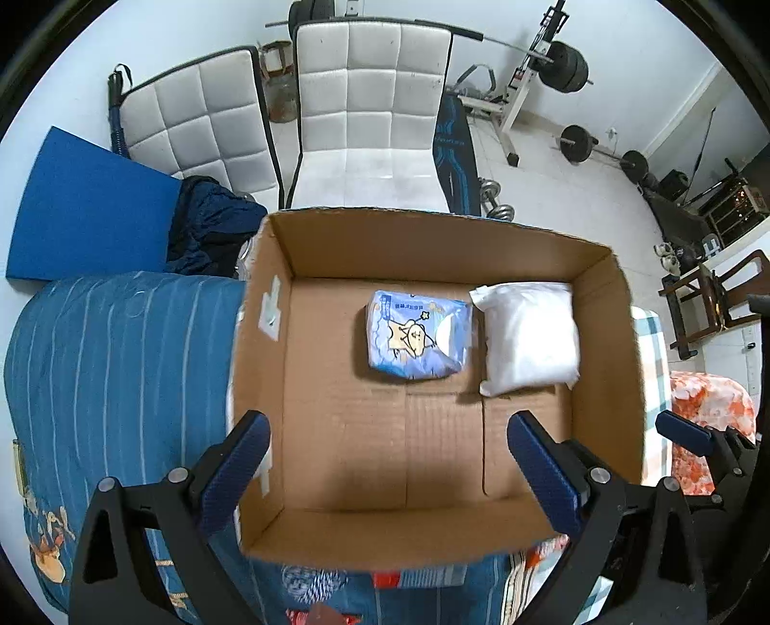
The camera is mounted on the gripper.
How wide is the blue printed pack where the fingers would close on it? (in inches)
3.6 inches.
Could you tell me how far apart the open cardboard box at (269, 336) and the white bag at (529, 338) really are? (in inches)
8.5 inches.
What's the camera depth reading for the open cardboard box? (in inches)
8.7 inches.
